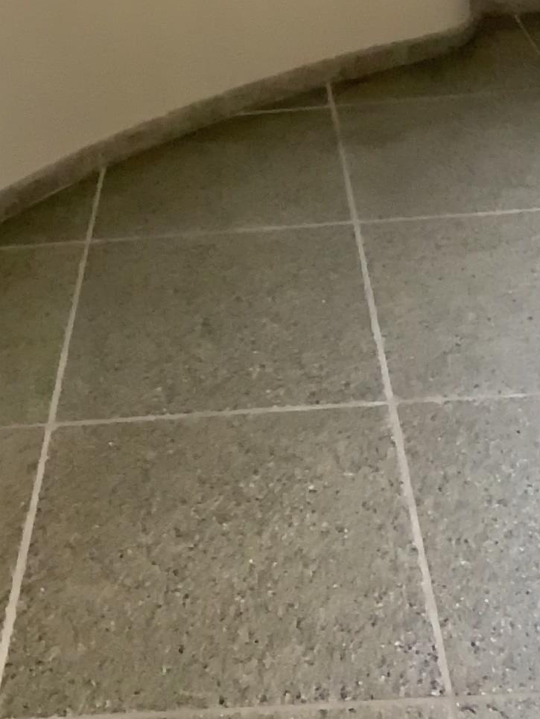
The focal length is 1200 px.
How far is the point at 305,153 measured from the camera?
331 centimetres

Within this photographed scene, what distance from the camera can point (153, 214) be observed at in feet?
10.1

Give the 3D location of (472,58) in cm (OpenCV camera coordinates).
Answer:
(65, -97, 379)

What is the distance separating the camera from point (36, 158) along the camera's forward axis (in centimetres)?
317

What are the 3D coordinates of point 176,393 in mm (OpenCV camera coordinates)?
(-189, 68, 2435)

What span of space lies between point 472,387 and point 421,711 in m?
0.77

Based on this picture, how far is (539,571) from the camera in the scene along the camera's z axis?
6.50 feet

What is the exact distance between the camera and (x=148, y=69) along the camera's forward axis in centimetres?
334

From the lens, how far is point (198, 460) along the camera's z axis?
7.42 ft

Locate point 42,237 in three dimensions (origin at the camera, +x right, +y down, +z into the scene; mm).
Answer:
(-580, -310, 3013)

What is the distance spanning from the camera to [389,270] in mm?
2763

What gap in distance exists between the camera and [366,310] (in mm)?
2638

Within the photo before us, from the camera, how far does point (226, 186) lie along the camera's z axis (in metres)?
3.17
